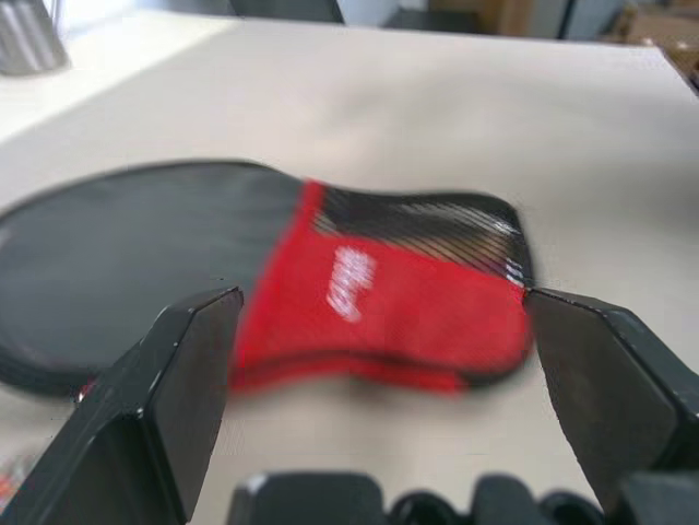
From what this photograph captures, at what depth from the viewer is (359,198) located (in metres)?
0.254

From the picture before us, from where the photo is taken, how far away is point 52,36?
49.9cm

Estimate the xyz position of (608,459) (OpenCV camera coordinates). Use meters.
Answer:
(0.044, 0.033, 0.071)

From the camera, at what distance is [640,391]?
0.065 m

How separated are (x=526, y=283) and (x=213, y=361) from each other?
6.39 inches

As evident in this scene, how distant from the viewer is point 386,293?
0.185 meters

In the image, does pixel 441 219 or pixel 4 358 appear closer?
pixel 4 358

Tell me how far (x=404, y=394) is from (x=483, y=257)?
0.083 m

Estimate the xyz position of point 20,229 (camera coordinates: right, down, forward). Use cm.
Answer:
(-18.4, -2.1, 23.7)

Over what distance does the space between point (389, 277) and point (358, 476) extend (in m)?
0.142

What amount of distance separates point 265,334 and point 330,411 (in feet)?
0.130

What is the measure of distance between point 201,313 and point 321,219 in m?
0.161

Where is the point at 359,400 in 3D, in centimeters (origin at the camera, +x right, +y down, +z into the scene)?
(0.4, 5.3, 16.9)

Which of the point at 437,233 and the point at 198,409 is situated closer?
the point at 198,409

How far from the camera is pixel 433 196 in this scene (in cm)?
25.1

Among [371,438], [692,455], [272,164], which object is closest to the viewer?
[692,455]

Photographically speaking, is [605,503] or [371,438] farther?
[371,438]

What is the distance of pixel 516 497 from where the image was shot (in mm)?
53

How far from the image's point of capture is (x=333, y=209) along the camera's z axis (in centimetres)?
24.4

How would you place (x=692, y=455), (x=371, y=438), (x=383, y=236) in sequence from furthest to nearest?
(x=383, y=236)
(x=371, y=438)
(x=692, y=455)

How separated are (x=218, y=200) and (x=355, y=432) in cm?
16.2

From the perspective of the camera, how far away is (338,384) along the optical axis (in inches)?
6.88

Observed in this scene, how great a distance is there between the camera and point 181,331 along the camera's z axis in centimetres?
7.1
